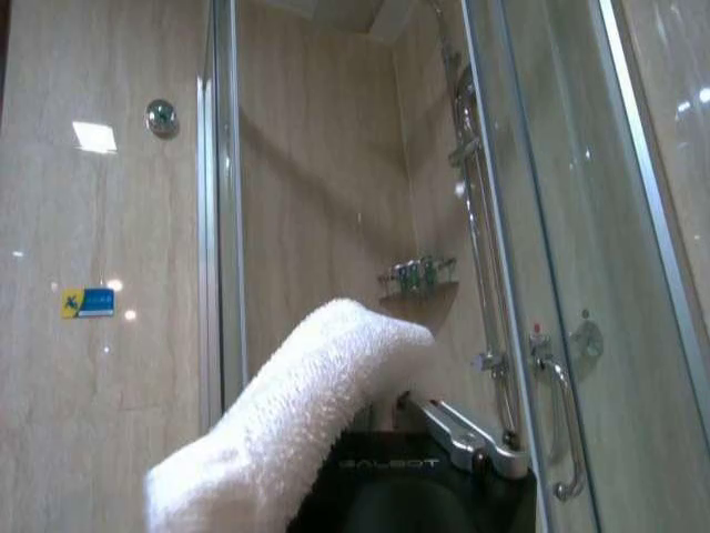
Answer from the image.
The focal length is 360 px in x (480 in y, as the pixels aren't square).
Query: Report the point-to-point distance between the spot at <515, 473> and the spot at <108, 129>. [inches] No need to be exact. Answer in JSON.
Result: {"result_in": 52}
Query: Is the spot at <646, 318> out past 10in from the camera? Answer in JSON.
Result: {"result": true}
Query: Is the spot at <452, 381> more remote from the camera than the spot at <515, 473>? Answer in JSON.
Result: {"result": true}
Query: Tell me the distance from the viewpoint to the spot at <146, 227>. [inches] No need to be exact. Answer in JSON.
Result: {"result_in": 42}
